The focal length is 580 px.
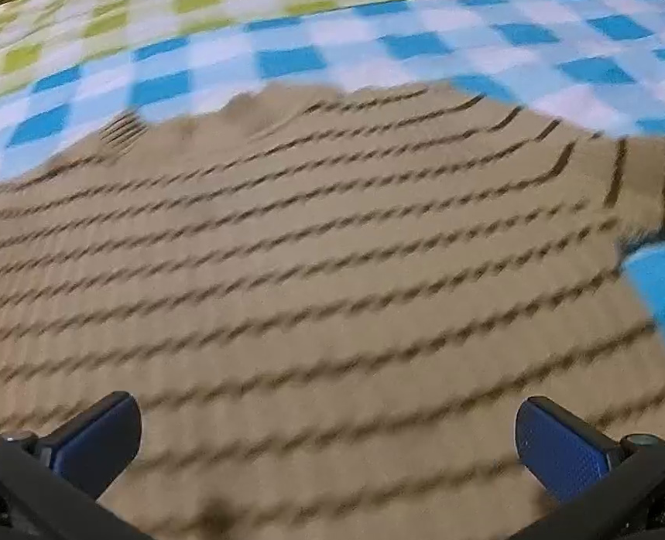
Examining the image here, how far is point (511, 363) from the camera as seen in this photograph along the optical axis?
203mm

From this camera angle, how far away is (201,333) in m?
0.23

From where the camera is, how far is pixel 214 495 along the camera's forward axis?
0.18m

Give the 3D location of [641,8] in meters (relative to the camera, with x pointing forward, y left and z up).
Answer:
(0.522, -0.341, 0.288)

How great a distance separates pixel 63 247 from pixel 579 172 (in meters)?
0.27

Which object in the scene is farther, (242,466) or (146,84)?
(146,84)

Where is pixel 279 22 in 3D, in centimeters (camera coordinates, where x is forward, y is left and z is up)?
(52.7, 5.2, 24.2)

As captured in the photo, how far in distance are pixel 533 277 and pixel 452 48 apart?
30.5 centimetres

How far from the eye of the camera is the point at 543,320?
211 millimetres

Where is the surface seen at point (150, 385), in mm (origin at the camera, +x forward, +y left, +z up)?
(215, 71, -45)

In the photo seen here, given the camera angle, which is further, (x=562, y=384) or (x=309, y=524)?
(x=562, y=384)

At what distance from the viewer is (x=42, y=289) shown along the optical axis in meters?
0.27

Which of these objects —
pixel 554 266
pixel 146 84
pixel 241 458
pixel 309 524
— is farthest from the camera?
pixel 146 84

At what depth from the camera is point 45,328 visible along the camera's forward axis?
0.24 metres

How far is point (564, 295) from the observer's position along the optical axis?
21.7 centimetres

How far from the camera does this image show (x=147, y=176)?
33.3 centimetres

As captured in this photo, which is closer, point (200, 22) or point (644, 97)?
point (644, 97)

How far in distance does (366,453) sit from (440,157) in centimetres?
17.7

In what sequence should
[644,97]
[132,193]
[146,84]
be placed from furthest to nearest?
1. [146,84]
2. [644,97]
3. [132,193]

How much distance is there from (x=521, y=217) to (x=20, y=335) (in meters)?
0.24

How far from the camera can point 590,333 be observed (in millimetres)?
203

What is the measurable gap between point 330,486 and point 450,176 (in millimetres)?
176

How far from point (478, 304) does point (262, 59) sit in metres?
0.33
